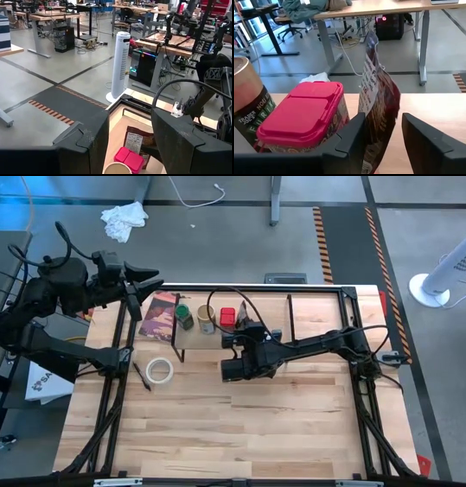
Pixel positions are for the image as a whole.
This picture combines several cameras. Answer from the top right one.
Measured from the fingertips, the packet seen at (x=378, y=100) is 1.6 cm away.
